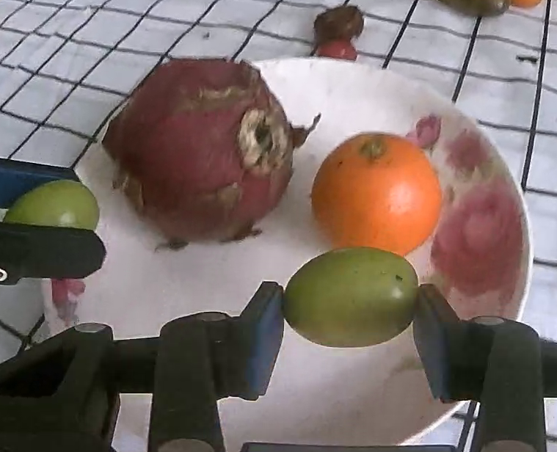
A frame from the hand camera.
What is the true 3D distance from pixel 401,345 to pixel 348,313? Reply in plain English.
Taking depth into account, pixel 401,345 and pixel 348,313 are 8.4cm apart.
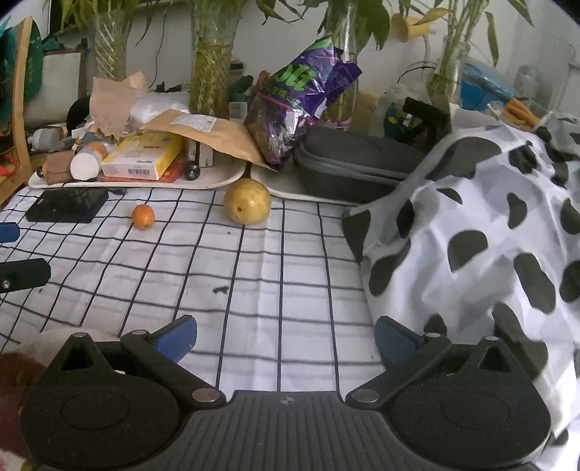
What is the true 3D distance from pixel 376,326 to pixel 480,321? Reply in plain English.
Taking depth into account, pixel 376,326 and pixel 480,321 are 11.9cm apart.
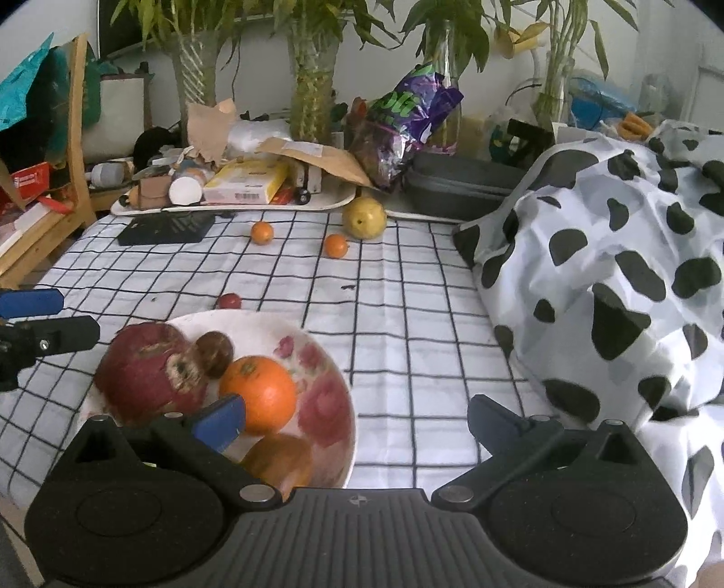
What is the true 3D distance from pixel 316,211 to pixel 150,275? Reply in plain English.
Taking depth into account, pixel 316,211 and pixel 150,275 are 23.8cm apart.
